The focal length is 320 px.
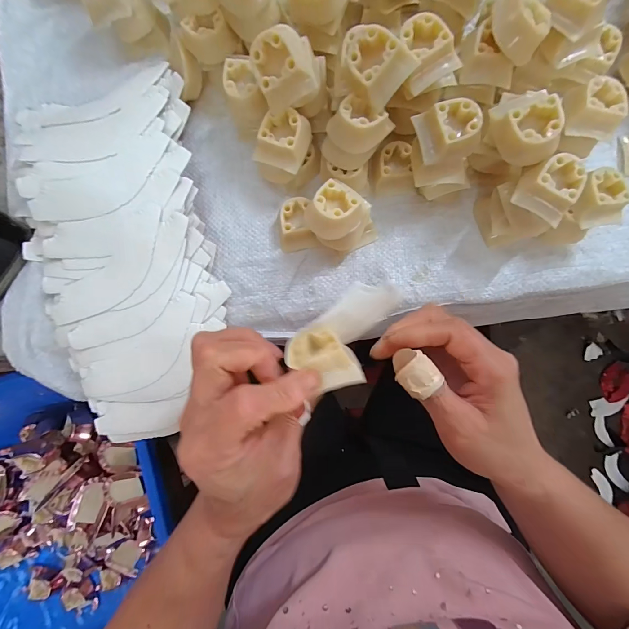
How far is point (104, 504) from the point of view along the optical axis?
0.367 meters

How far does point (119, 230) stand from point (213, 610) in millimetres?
276

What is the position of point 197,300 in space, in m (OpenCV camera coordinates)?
(-0.093, -0.011, 0.254)

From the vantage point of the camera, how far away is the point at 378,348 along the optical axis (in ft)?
0.689

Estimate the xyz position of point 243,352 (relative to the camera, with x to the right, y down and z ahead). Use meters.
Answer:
(-0.036, 0.019, 0.159)

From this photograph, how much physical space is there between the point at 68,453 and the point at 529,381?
112.0 cm

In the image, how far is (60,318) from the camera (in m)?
0.250

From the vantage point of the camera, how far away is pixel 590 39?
0.764 ft

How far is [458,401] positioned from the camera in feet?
0.588

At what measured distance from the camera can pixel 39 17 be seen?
30.0cm

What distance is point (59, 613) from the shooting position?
47.9 centimetres

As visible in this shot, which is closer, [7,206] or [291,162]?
[291,162]

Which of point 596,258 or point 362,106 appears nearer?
point 362,106

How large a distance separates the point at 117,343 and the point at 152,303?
4.3 centimetres

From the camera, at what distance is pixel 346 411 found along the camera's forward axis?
0.456 meters

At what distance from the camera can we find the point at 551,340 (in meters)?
0.961

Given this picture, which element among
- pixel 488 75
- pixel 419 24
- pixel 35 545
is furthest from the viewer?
pixel 35 545

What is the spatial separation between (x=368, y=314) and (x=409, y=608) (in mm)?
188

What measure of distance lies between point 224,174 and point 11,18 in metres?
0.246

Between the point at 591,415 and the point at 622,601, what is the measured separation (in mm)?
983

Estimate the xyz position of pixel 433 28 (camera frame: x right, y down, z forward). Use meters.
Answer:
(0.080, -0.192, 0.213)

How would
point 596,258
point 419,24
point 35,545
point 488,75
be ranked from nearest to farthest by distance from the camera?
1. point 419,24
2. point 488,75
3. point 596,258
4. point 35,545

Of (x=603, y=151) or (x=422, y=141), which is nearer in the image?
(x=422, y=141)
